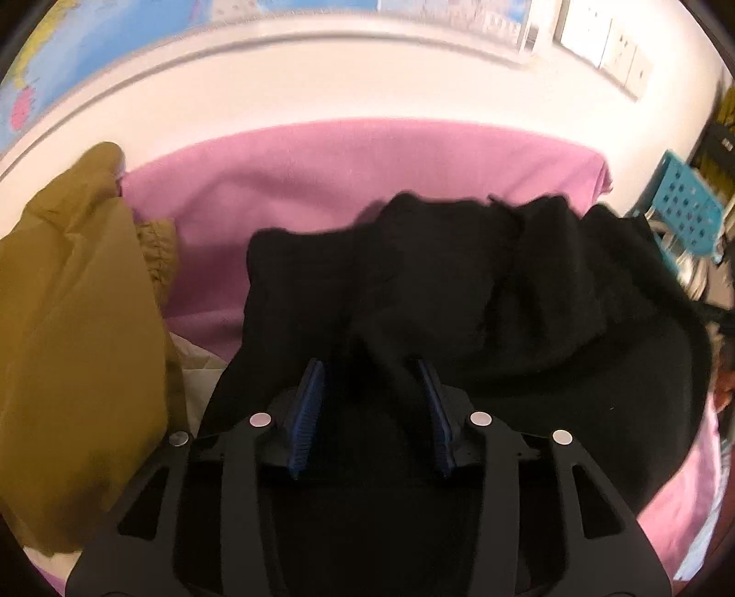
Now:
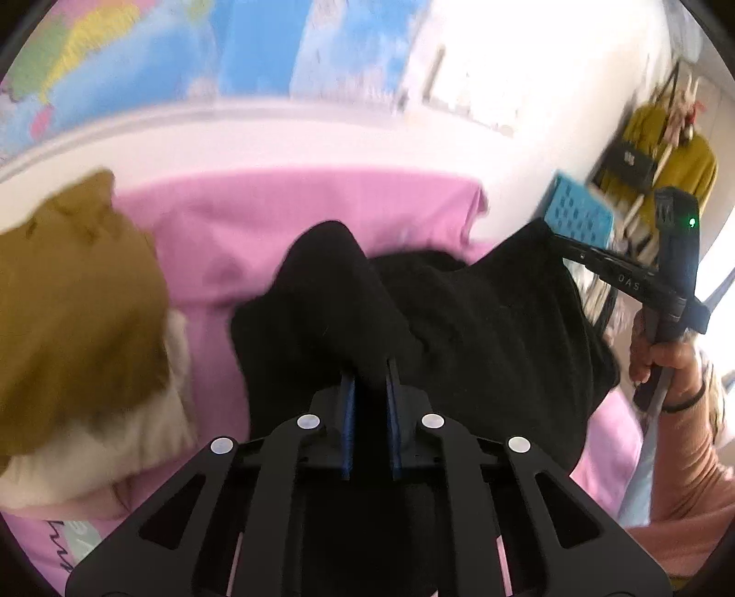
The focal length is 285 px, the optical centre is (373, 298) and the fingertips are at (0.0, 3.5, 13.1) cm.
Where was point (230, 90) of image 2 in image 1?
[280, 3]
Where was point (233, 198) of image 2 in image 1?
[293, 163]
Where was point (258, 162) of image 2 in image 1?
[329, 110]
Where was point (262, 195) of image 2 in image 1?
[337, 160]
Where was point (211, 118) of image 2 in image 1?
[254, 45]
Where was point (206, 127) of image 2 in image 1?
[246, 58]
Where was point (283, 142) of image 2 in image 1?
[366, 81]
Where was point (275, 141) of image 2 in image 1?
[353, 78]
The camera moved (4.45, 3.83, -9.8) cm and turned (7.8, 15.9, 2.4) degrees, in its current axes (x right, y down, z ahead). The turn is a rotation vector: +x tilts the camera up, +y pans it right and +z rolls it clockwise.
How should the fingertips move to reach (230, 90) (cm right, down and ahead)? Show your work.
Match in image 1: (280, 3)
Lens distortion: too large to triangulate
Estimated depth ≈ 18.2 cm
Right of the camera ≈ -12.9 cm
Down from the camera ≈ -18.8 cm
From the fingertips = (right, down, depth) - fingertips = (-12.9, -18.8, 18.2) - (0.0, 3.5, 13.1) = (-12.9, -22.3, 5.1) cm
Between the fingers? no
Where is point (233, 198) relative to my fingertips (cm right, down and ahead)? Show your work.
Match in image 1: (293, 163)
Lens distortion: too large to triangulate
Estimated depth ≈ 26.5 cm
Right of the camera ≈ -15.0 cm
Down from the camera ≈ -10.7 cm
From the fingertips = (right, down, depth) - fingertips = (-15.0, -10.7, 26.5) - (0.0, 3.5, 13.1) = (-15.0, -14.2, 13.4) cm
Between the fingers? no
